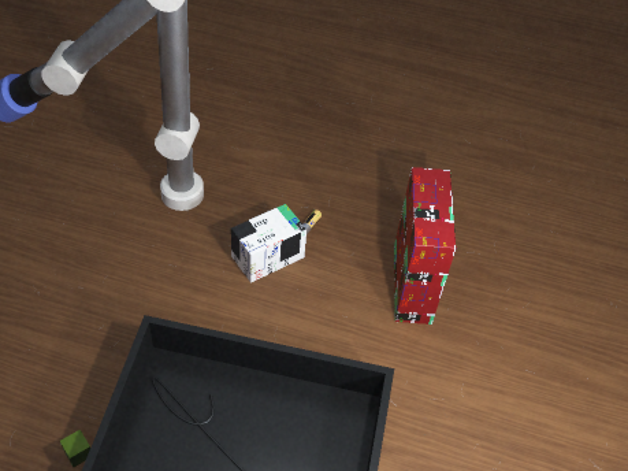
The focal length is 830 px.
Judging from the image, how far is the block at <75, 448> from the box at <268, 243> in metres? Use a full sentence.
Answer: Measured in 3D, the distance from the block at <75, 448> to the box at <268, 243> is 0.46 m.
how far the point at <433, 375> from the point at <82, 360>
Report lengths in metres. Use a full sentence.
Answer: distance from the point at <433, 375> to the point at <82, 360> is roughly 0.57 m
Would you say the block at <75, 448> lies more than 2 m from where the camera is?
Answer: No.
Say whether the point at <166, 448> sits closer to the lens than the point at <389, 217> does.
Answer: Yes.
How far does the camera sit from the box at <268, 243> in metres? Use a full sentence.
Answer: The depth at the box at <268, 243> is 1.40 m.
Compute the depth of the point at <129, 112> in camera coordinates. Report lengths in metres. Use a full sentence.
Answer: The z-distance from the camera to the point at <129, 112> is 1.70 m.
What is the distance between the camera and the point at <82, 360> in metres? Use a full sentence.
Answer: The distance between the camera and the point at <82, 360> comes out to 1.32 m.
